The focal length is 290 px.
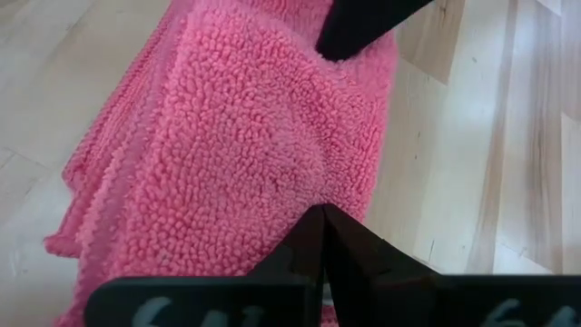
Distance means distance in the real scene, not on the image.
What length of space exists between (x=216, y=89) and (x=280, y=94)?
0.024 meters

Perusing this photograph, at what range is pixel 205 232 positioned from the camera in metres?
0.094

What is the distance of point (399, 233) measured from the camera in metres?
0.124

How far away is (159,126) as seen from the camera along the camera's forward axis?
97mm

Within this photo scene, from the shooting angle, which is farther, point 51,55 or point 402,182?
point 402,182

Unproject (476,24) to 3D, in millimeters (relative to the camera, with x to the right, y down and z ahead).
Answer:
(121, -94, 192)

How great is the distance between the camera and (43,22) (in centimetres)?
10.7

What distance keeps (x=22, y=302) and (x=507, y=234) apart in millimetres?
191

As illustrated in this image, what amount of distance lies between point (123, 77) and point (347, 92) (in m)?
0.089

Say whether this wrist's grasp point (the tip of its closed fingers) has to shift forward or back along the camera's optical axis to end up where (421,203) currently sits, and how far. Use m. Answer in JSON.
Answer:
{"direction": "forward", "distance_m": 0.023}

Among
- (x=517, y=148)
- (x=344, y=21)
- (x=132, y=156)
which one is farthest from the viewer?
(x=517, y=148)

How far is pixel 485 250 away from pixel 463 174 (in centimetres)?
3.7

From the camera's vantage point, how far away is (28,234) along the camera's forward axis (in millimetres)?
86

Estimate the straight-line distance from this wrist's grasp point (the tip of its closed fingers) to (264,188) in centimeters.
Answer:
2.4

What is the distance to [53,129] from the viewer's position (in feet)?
0.317

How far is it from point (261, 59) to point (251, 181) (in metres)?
0.049

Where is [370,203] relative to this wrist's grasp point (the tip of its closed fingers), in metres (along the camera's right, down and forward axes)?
(0.023, -0.004, 0.015)

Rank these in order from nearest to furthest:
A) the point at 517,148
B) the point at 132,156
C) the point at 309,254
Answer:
the point at 309,254 < the point at 132,156 < the point at 517,148

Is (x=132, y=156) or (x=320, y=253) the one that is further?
(x=132, y=156)

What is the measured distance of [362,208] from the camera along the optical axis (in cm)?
11.6

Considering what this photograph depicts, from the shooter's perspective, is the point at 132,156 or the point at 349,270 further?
the point at 132,156

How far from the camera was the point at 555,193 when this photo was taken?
164 mm

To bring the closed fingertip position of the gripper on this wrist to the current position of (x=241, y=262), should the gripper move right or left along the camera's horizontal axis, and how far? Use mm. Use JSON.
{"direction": "left", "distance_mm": 27}

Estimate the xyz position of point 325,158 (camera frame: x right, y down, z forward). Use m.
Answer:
(0.013, -0.003, 0.115)

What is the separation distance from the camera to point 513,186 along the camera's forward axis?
0.508ft

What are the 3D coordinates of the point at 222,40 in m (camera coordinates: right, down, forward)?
(-0.027, -0.048, 0.112)
